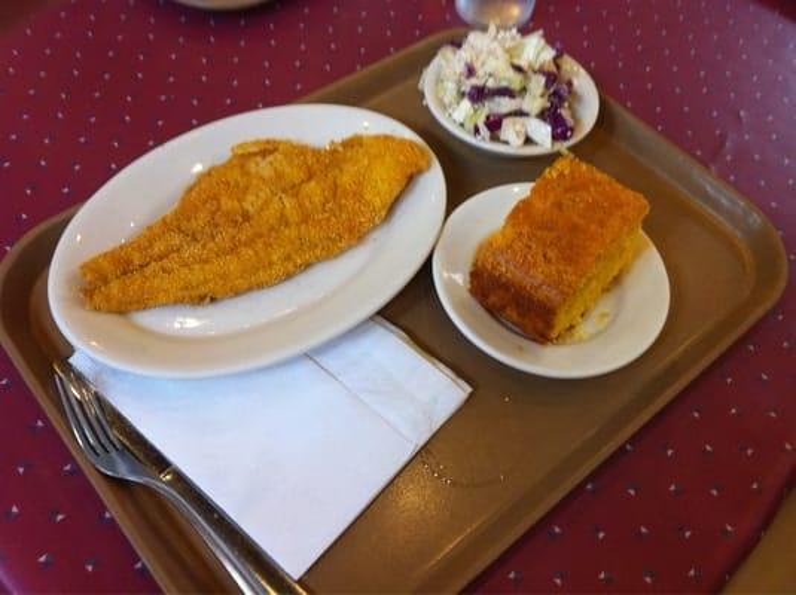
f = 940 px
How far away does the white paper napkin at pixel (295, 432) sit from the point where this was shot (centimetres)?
Approx. 51.0 centimetres
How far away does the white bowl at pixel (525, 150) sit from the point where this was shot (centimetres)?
Approx. 62.5 centimetres
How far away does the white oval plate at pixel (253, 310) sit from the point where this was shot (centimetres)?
Approx. 55.3 centimetres
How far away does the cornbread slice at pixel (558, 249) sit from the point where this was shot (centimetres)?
Approx. 52.7 centimetres
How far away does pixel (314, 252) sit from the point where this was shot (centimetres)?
Approx. 57.0 centimetres
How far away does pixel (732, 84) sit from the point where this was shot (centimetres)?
Approx. 72.9 centimetres
